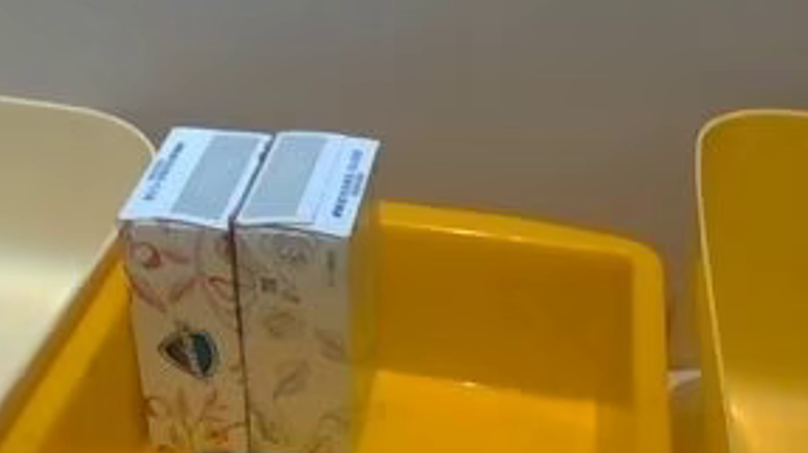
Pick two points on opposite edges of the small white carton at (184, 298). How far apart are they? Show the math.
Real span ≈ 11.0 cm
Edges: (174, 450), (197, 130)
Span in the image = √((197 − 174)² + (450 − 130)²) = 321 px
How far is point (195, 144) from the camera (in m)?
0.369
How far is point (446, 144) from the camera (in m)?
0.416
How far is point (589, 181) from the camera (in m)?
0.412
